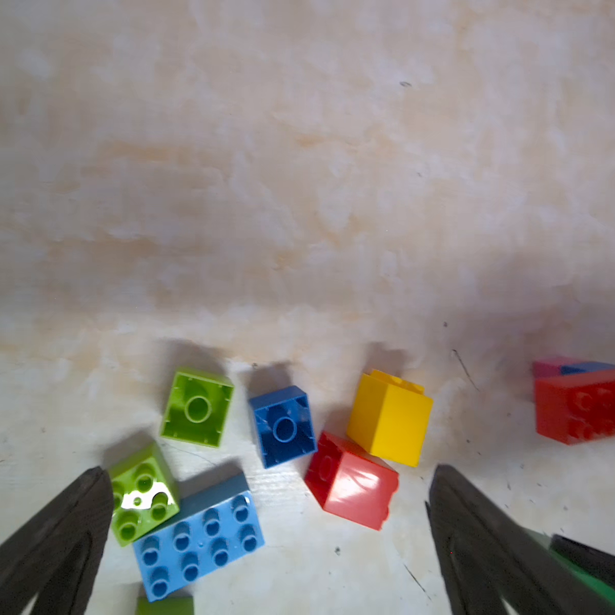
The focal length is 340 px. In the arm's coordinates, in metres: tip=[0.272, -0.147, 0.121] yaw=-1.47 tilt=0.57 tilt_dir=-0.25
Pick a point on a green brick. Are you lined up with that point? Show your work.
Green brick: at (201, 393)
Spot straight below the gripper: (229, 408)
Offset right in the picture: about -0.014 m
Offset up in the picture: about 0.007 m
Picture right, in the arm's axes = (cos(yaw), sin(yaw)) = (cos(-1.47), sin(-1.47)) = (0.101, -0.995)
Picture up, in the arm's axes = (-sin(yaw), cos(yaw)) = (0.995, 0.101)
Move = offset right * picture right + offset up * picture up = -0.014 * (0.101, -0.995) + 0.007 * (0.995, 0.101) = (0.006, 0.015) m
Goal = tip + move = (0.272, -0.147) + (0.006, 0.015) = (0.278, -0.132) m
Distance to move = sqrt(0.006^2 + 0.015^2) = 0.016 m
Lined up (within 0.02 m)? 0.016 < 0.02, so yes
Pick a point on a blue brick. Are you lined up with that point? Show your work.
Blue brick: at (211, 534)
Spot straight below the gripper: (229, 408)
Offset right in the picture: about -0.009 m
Offset up in the picture: about -0.060 m
Picture right, in the arm's axes = (cos(yaw), sin(yaw)) = (cos(-1.47), sin(-1.47)) = (0.101, -0.995)
Picture up, in the arm's axes = (-sin(yaw), cos(yaw)) = (0.995, 0.101)
Move = offset right * picture right + offset up * picture up = -0.009 * (0.101, -0.995) + (-0.060) * (0.995, 0.101) = (-0.061, 0.003) m
Goal = tip + move = (0.272, -0.147) + (-0.061, 0.003) = (0.211, -0.144) m
Distance to move = sqrt((-0.061)^2 + 0.003^2) = 0.061 m
Lined up (within 0.02 m)? 0.061 >= 0.02, so no
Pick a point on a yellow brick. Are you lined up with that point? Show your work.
Yellow brick: at (392, 408)
Spot straight below the gripper: (229, 408)
Offset right in the picture: about 0.092 m
Offset up in the picture: about -0.004 m
Picture right, in the arm's axes = (cos(yaw), sin(yaw)) = (cos(-1.47), sin(-1.47)) = (0.101, -0.995)
Picture up, in the arm's axes = (-sin(yaw), cos(yaw)) = (0.995, 0.101)
Move = offset right * picture right + offset up * picture up = 0.092 * (0.101, -0.995) + (-0.004) * (0.995, 0.101) = (0.005, -0.092) m
Goal = tip + move = (0.272, -0.147) + (0.005, -0.092) = (0.277, -0.239) m
Distance to move = sqrt(0.005^2 + (-0.092)^2) = 0.092 m
Lined up (within 0.02 m)? 0.092 >= 0.02, so no
